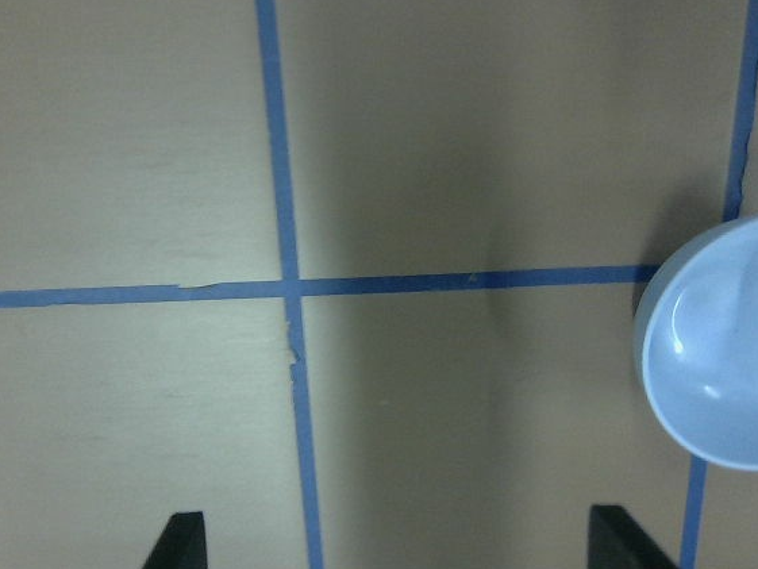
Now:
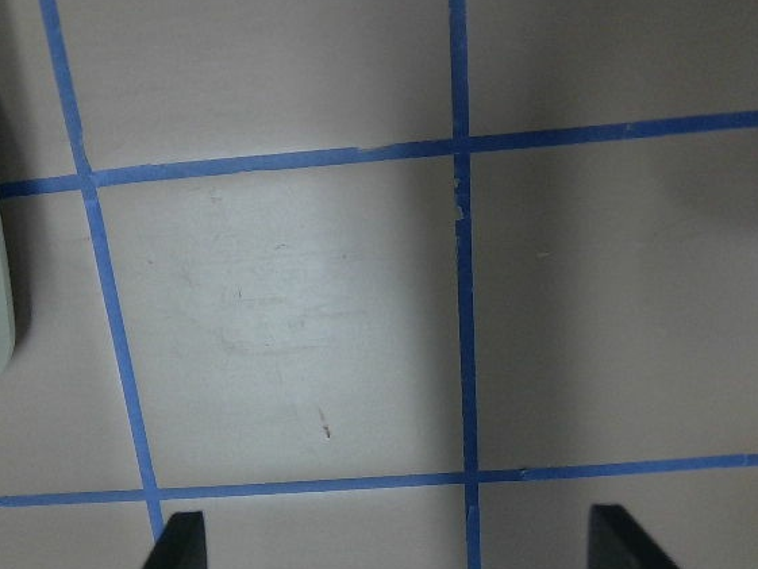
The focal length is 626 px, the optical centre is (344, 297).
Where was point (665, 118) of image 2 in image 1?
[511, 269]
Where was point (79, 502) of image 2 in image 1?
out of view
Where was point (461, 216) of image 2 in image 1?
[295, 360]
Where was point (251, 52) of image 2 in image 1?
[58, 181]
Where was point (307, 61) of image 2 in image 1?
[119, 194]
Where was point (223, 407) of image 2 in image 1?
[47, 543]
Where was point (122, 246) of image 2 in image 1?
out of view
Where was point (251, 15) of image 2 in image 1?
[56, 143]
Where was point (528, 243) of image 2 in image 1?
[368, 391]
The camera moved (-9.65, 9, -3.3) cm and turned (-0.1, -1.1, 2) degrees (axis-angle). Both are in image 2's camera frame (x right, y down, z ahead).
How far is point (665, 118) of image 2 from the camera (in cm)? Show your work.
Same point in image 1: (511, 269)
Lens distortion: small
With the camera's turn undone = (511, 269) rotated by (0.1, 1.1, -2) degrees = (523, 262)
Disparity in y = 262 - 118 = 144 px
Pixels from centre = 262 - 297 = -35 px
Depth = (focal length * move down - pixels from centre * move ahead) / disparity = (626 * 9 - (-35) * (-3.3)) / 144 = (5634 - 115.5) / 144 = 5518.5 / 144 = 38.3 cm
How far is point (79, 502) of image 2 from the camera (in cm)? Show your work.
Same point in image 1: out of view, so can't triangulate
Estimated depth ~ 48.3 cm
